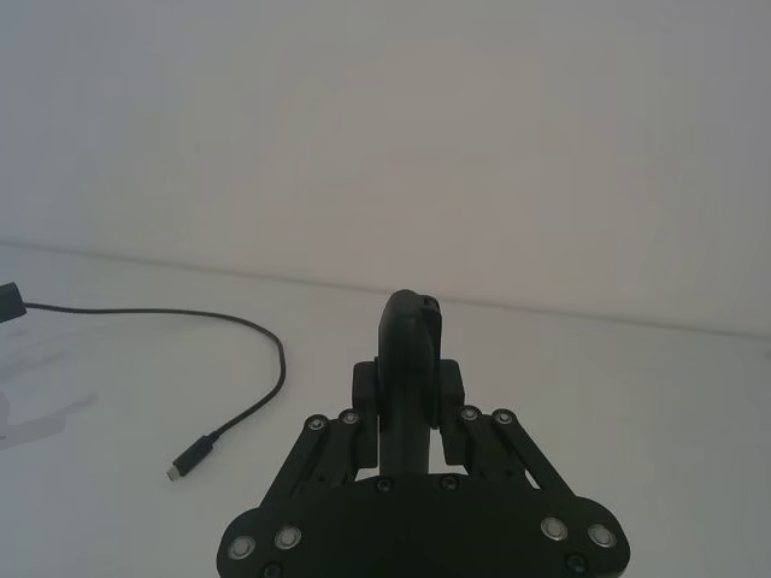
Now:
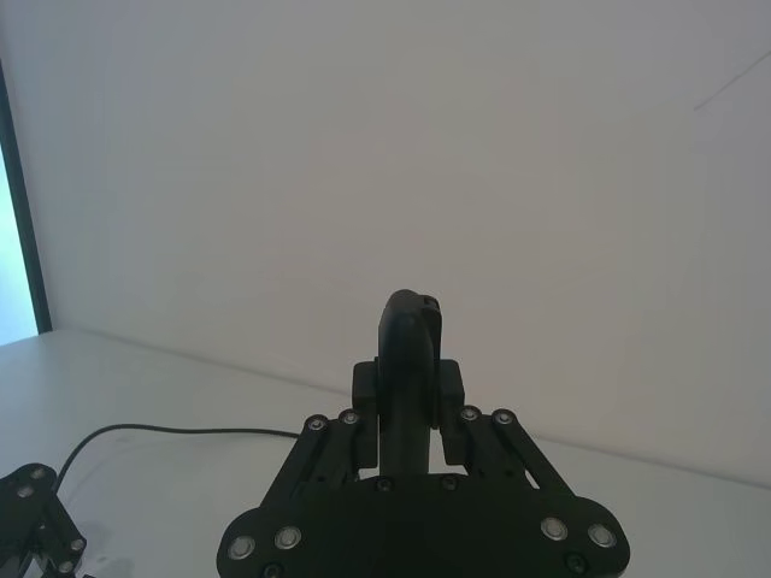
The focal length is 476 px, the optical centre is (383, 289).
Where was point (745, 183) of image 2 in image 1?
[641, 28]
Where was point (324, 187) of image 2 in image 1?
[219, 44]
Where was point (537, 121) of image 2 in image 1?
out of view
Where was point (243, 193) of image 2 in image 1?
[127, 54]
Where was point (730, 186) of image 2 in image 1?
[628, 31]
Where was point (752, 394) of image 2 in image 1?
[636, 242]
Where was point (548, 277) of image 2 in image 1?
[457, 137]
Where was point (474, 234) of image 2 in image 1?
[382, 93]
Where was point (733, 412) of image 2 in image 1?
[620, 261]
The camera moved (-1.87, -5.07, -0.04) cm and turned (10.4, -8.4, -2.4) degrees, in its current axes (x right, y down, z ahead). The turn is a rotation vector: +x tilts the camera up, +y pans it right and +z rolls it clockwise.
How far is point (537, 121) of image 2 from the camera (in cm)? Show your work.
Match in image 1: out of view, so can't triangulate
Depth ≈ 45.4 cm
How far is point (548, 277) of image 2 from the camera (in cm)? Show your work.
Match in image 1: (457, 137)
Lens distortion: small
Without the rotation = (457, 137) rotated by (-10.4, 8.4, 2.4) degrees = (531, 229)
Parallax in y = 229 - 277 = -48 px
Pixels from centre = 229 - 289 = -60 px
Depth = (focal length × move down - pixels from centre × move ahead) / parallax = (476 × (-5.07) - (-60) × (-0.04)) / (-48) = (-2413.32 - 2.4) / (-48) = -2415.72 / (-48) = 50.3 cm
